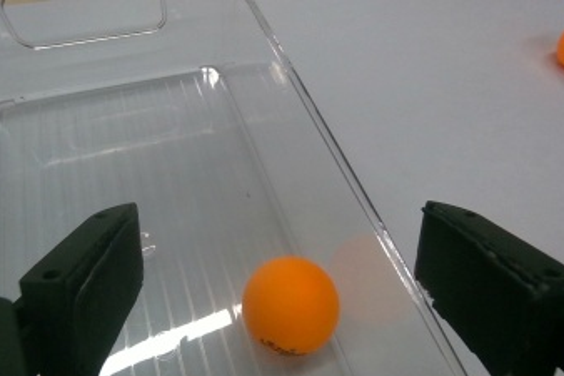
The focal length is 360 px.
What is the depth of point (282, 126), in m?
0.24
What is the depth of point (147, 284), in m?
0.18
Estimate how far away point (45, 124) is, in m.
0.23
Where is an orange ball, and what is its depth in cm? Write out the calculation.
Location: (291, 299)
Opposite edges: (249, 281), (333, 329)
Size in the image = sqrt((333 - 249)**2 + (329 - 281)**2) = 97 px
Real size ~ 3.9 cm
Distance = focal length * real size / size in the image = 360 * 3.9 / 97 = 14.5 cm
